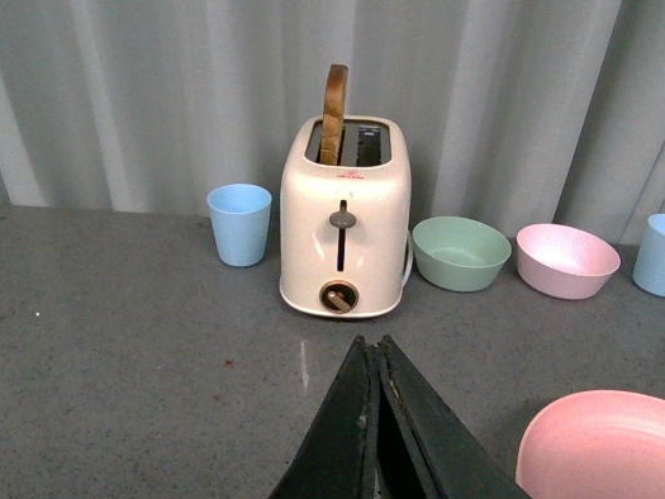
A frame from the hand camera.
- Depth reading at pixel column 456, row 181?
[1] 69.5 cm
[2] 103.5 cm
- 1
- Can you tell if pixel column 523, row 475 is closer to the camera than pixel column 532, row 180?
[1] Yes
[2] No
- 1
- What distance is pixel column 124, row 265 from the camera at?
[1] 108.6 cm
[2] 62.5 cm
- 2
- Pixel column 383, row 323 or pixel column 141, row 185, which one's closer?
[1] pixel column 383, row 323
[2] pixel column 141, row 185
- 1
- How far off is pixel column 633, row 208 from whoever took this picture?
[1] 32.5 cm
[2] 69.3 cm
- 2
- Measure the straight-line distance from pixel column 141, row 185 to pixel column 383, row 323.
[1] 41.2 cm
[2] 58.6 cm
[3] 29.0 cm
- 1
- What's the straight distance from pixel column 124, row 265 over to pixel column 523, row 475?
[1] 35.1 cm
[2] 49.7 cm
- 2
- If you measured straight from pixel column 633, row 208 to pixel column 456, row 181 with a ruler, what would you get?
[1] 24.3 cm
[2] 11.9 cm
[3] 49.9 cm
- 1
